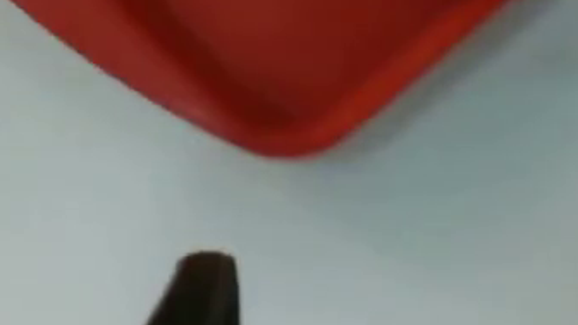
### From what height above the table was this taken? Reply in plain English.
The lens's height over the table is 29.9 centimeters.

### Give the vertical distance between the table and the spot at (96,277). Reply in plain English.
Relative to the table, the height of the spot at (96,277) is 0.0 centimeters.

